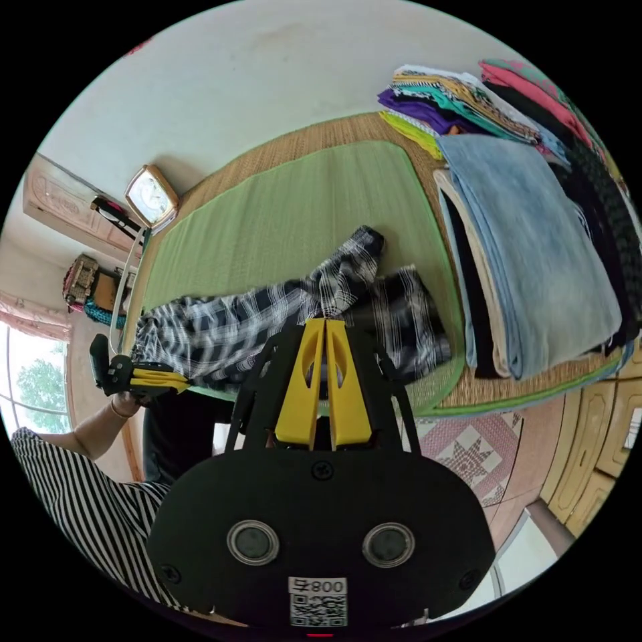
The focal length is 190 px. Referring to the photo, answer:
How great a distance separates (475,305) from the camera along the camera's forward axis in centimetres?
21.0

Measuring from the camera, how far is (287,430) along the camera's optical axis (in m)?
0.061

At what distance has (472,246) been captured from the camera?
0.685ft

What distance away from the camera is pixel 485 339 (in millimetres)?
196

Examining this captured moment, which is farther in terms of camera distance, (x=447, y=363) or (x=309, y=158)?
(x=309, y=158)

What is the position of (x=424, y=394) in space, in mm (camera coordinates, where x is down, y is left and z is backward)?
(103, -161, -248)

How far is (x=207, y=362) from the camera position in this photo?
396 mm

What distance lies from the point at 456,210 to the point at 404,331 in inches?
8.83

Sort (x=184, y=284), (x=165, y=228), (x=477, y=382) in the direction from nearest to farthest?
(x=477, y=382) → (x=184, y=284) → (x=165, y=228)

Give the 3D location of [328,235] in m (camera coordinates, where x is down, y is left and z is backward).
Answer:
(-0.188, -0.018, -0.361)

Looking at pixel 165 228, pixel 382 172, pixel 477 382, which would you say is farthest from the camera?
pixel 165 228

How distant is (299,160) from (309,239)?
1.155 ft

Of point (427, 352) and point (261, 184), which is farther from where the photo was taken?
point (261, 184)

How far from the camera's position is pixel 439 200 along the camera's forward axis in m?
0.283

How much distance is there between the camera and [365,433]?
0.060 m

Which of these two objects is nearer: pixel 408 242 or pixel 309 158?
pixel 408 242

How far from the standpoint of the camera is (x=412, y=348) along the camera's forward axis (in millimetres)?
252

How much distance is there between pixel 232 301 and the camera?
0.395 m

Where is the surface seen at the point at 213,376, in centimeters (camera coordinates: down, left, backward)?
(11.5, 24.3, -38.2)

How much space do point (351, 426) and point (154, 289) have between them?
94.8 cm

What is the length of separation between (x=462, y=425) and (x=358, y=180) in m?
1.015

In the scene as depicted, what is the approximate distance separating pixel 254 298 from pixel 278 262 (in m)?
0.094

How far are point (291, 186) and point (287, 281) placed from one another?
1.023 feet
